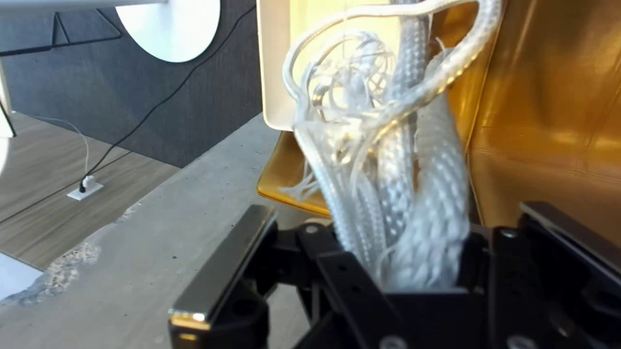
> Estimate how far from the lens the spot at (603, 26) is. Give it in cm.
61 cm
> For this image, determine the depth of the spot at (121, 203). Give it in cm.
171 cm
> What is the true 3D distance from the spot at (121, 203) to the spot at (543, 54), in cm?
174 cm
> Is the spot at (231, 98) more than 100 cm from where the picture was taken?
Yep
